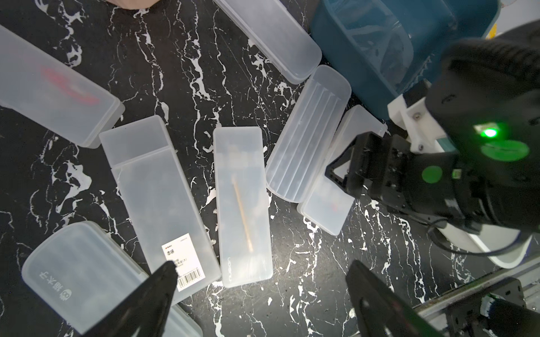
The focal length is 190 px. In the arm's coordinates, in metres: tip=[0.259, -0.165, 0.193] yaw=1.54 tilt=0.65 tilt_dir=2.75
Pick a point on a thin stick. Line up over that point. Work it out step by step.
Thin stick: at (242, 204)
Going straight down, the gripper lands at: (231, 222)
Offset right in the image ~ 0.013 m
Offset up in the image ~ 0.021 m
Image right, in the arm's axes = (cos(yaw), sin(yaw)) = (cos(1.54), sin(1.54)) = (0.031, 1.000)
Image up, in the arm's axes = (-sin(yaw), cos(yaw)) = (-1.000, 0.031)
Move = offset right * image right + offset up * image up = 0.013 * (0.031, 1.000) + 0.021 * (-1.000, 0.031) = (-0.021, 0.014) m
New position = tip + move = (0.259, -0.165) + (-0.021, 0.014) = (0.238, -0.151) m
Distance to move = sqrt((-0.021)**2 + 0.014**2) = 0.025 m
Lined up already (within 0.02 m)? 0.025 >= 0.02, so no
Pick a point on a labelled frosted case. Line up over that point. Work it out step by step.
Labelled frosted case: at (163, 204)
Going straight down, the gripper lands at: (231, 222)
Offset right in the image ~ -0.083 m
Offset up in the image ~ 0.023 m
Image right, in the arm's axes = (cos(yaw), sin(yaw)) = (cos(1.54), sin(1.54)) = (0.031, 1.000)
Image up, in the arm's axes = (-sin(yaw), cos(yaw)) = (-1.000, 0.031)
Move = offset right * image right + offset up * image up = -0.083 * (0.031, 1.000) + 0.023 * (-1.000, 0.031) = (-0.026, -0.082) m
New position = tip + move = (0.259, -0.165) + (-0.026, -0.082) = (0.233, -0.247) m
Distance to move = sqrt((-0.026)**2 + (-0.082)**2) = 0.086 m
Lined up already (within 0.02 m)? 0.086 >= 0.02, so no
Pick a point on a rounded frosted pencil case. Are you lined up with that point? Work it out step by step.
Rounded frosted pencil case: at (81, 271)
Going straight down, the gripper lands at: (231, 222)
Offset right in the image ~ -0.165 m
Offset up in the image ~ -0.045 m
Image right, in the arm's axes = (cos(yaw), sin(yaw)) = (cos(1.54), sin(1.54)) = (0.031, 1.000)
Image up, in the arm's axes = (-sin(yaw), cos(yaw)) = (-1.000, 0.031)
Move = offset right * image right + offset up * image up = -0.165 * (0.031, 1.000) + (-0.045) * (-1.000, 0.031) = (0.040, -0.166) m
New position = tip + move = (0.259, -0.165) + (0.040, -0.166) = (0.299, -0.331) m
Distance to move = sqrt(0.040**2 + (-0.166)**2) = 0.171 m
Lined up (within 0.02 m)? 0.171 >= 0.02, so no
